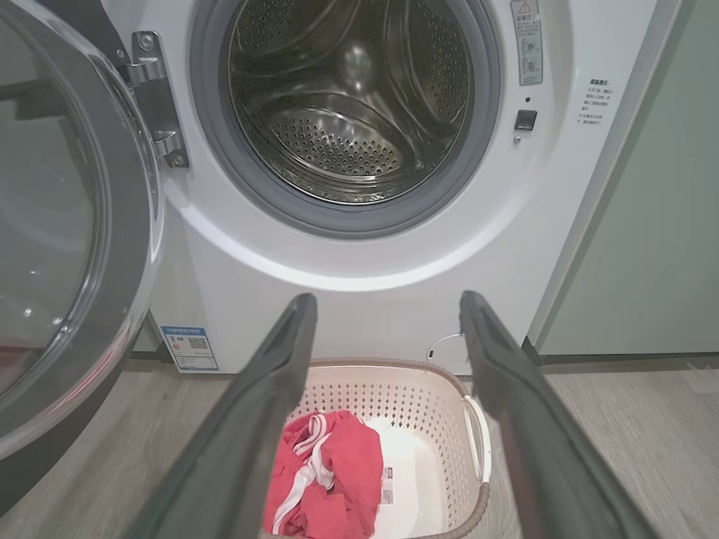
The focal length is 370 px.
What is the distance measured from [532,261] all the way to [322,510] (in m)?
0.423

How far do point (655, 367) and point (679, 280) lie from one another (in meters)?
0.305

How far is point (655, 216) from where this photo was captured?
467 millimetres

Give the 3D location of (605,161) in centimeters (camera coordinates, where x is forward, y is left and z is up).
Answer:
(43.6, -31.3, 13.8)

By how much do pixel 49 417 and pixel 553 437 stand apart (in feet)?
0.925

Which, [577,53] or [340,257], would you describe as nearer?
[577,53]

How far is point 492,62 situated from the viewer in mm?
372

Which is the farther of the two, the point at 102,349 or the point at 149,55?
the point at 149,55

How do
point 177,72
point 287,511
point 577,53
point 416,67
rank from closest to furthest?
point 577,53 → point 177,72 → point 287,511 → point 416,67

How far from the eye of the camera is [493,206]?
1.569ft

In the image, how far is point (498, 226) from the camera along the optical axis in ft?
1.585

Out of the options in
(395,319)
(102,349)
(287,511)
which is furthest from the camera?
(395,319)

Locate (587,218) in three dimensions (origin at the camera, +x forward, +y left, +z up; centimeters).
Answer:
(48.4, -31.7, 7.2)

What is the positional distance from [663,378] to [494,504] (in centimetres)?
48.6

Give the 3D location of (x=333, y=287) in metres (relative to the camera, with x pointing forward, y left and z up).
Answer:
(0.560, 0.038, -0.026)

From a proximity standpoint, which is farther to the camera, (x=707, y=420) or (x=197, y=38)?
(x=707, y=420)

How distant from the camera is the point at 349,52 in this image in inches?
27.77

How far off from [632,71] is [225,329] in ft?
2.129

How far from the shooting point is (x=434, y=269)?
536 millimetres

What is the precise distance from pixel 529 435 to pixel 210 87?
1.476ft

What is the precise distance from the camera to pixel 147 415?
2.216 ft

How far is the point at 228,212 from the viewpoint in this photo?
0.503 m

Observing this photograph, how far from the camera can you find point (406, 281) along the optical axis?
0.549m
